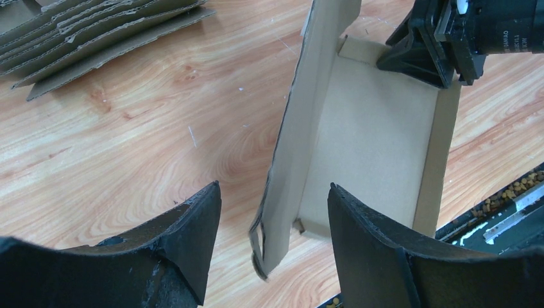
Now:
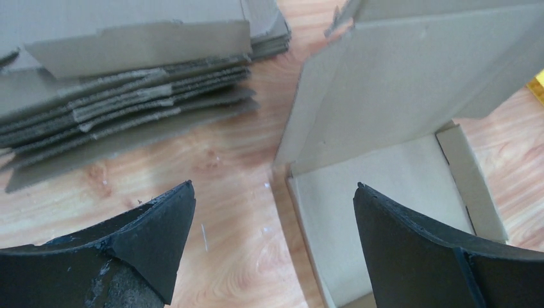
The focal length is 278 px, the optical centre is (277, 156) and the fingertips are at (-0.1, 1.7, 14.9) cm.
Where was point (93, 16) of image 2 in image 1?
out of view
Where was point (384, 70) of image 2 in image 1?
out of view
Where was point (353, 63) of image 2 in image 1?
out of view
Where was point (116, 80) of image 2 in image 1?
out of view
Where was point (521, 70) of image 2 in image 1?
out of view
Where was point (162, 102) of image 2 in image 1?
[127, 13]
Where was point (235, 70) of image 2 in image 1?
out of view
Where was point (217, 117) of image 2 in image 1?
[179, 24]
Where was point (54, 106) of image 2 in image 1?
[42, 21]
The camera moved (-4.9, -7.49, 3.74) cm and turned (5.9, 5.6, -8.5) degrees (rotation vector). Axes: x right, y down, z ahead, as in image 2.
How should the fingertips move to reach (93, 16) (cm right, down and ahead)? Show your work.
Same point in image 1: out of view, so can't triangulate
Depth: about 20.4 cm
Right of the camera: about -13.7 cm
Down from the camera: about -10.4 cm
Offset = (right, down, depth) - fingertips = (-13.7, -10.4, 20.4) - (-0.1, 1.7, 14.9) = (-13.6, -12.1, 5.5) cm
Between the fingers? no
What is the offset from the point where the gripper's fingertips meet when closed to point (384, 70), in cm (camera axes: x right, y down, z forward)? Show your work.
Same point in image 1: out of view, so can't triangulate
Depth: about 16.8 cm
Right of the camera = (x - centre x) * depth / focal length = (384 - 277) * 16.8 / 278 = 6.5 cm
Down from the camera = (y - centre y) * depth / focal length = (70 - 156) * 16.8 / 278 = -5.2 cm
Offset = (right, down, depth) - fingertips = (6.5, -5.2, 16.8) - (-0.1, 1.7, 14.9) = (6.6, -6.9, 1.9) cm
Between the fingers? no
